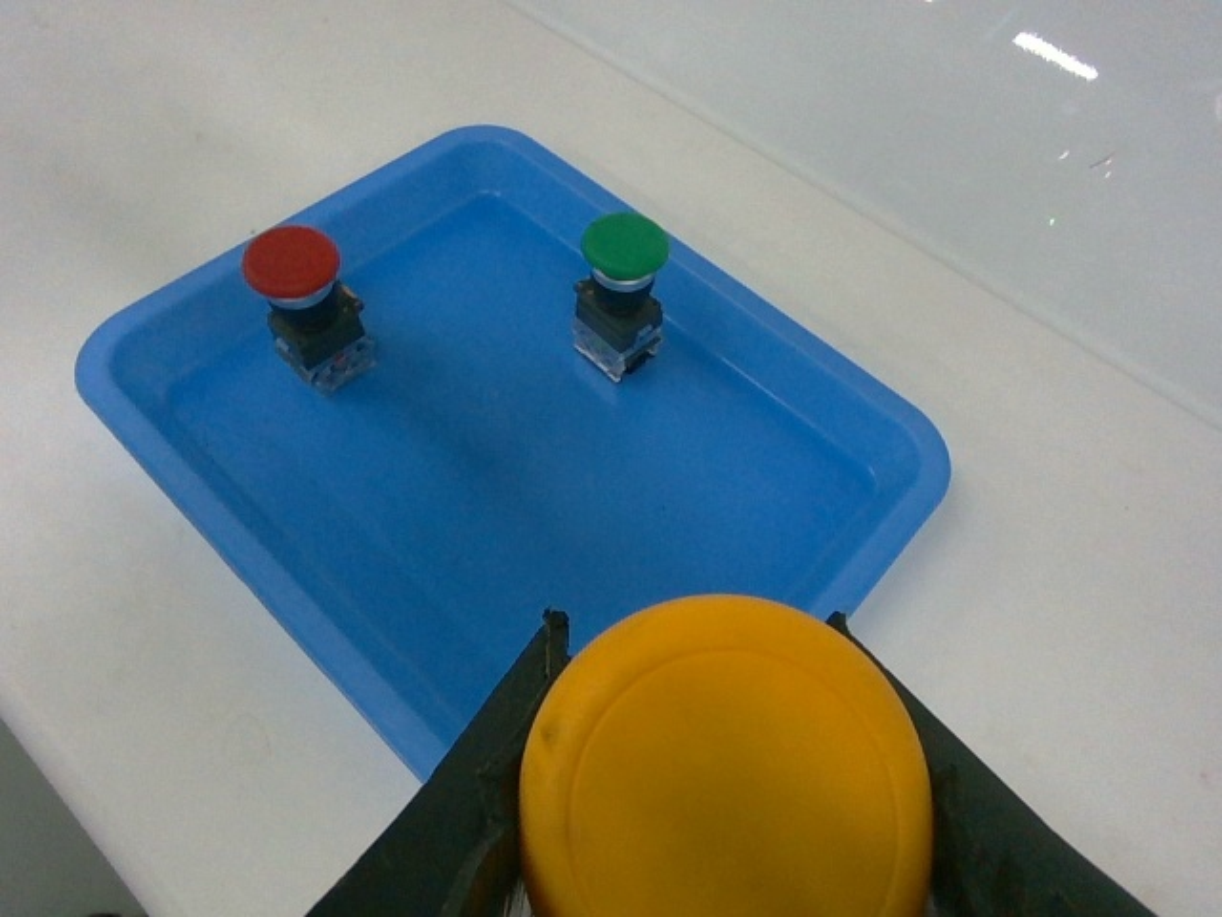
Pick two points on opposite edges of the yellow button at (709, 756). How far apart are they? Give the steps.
Physical size ≈ 3.7 cm
Edge pixels: (524, 756), (923, 756)
Apparent size = 923 - 524 = 399 px
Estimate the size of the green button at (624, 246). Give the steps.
Physical size ≈ 3.8 cm
Edge pixels: (581, 246), (669, 246)
Apparent size = 669 - 581 = 88 px
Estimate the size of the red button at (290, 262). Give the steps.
Physical size ≈ 3.8 cm
Edge pixels: (243, 262), (338, 262)
Apparent size = 338 - 243 = 95 px
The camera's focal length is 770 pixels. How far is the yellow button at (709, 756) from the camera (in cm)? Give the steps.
Depth = focal length × physical size / apparent size = 770 × 3.7 / 399 = 7.1 cm
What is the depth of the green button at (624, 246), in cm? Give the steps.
Depth = focal length × physical size / apparent size = 770 × 3.8 / 88 = 33.2 cm
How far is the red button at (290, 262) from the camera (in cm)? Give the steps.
Depth = focal length × physical size / apparent size = 770 × 3.8 / 95 = 30.8 cm
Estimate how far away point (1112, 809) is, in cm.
30.0
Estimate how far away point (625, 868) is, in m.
0.066
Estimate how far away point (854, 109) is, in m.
0.461
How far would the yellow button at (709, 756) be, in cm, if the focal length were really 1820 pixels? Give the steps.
Depth = focal length × physical size / apparent size = 1820 × 3.7 / 399 = 16.9 cm
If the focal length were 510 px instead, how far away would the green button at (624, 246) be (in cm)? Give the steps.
Depth = focal length × physical size / apparent size = 510 × 3.8 / 88 = 22.0 cm
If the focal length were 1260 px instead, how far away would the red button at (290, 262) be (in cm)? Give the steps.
Depth = focal length × physical size / apparent size = 1260 × 3.8 / 95 = 50.4 cm
